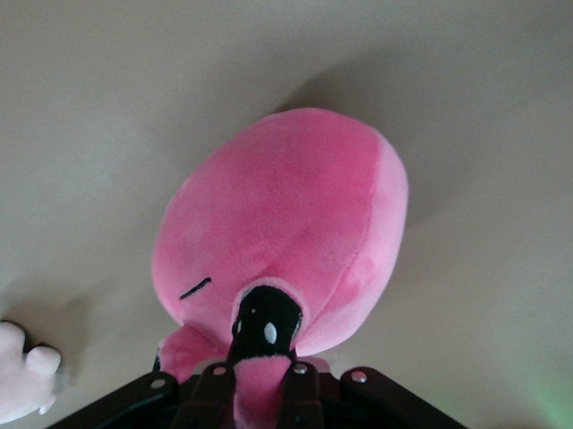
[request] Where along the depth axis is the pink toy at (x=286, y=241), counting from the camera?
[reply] 15.4 cm
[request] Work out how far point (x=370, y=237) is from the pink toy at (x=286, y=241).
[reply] 4.2 cm
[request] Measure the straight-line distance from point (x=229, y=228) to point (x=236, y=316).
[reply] 4.5 cm
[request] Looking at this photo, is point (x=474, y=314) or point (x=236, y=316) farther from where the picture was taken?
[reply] point (x=474, y=314)
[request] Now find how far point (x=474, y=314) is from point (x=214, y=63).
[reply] 34.9 cm
